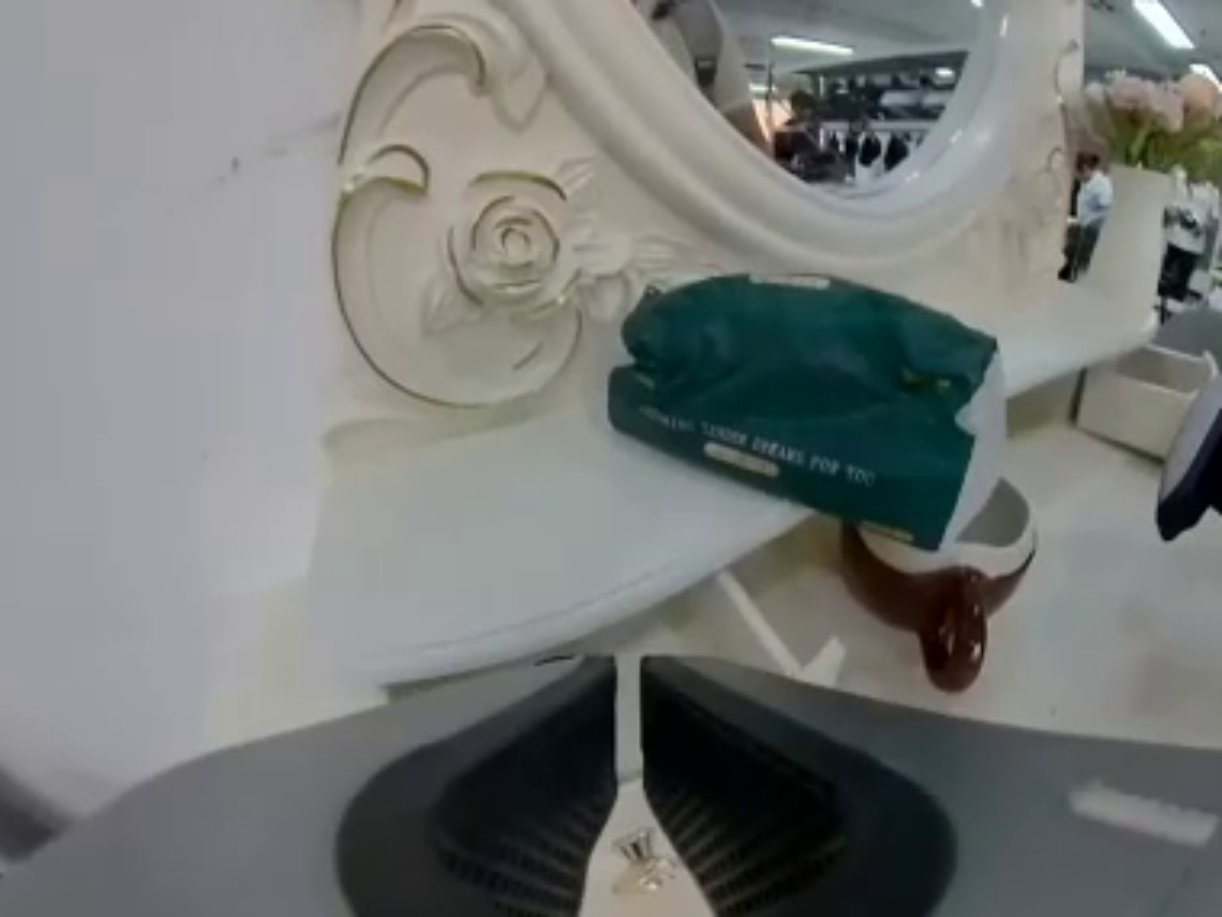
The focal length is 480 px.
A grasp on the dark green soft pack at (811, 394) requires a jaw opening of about 85 mm.
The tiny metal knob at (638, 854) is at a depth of 127 mm.
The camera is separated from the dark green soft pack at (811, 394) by 169 mm.
